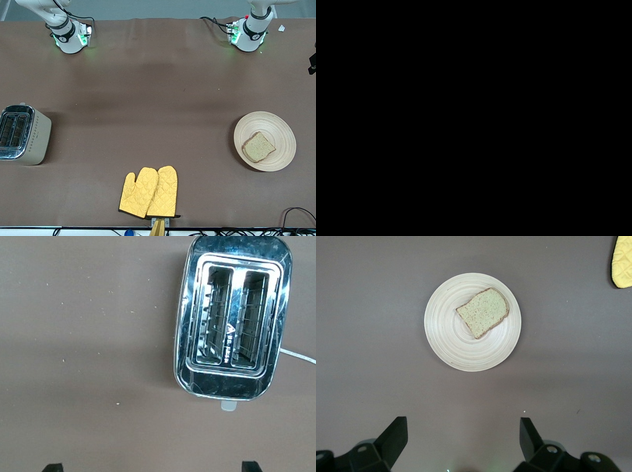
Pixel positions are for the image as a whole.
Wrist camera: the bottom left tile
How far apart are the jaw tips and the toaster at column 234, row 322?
About 305 millimetres.
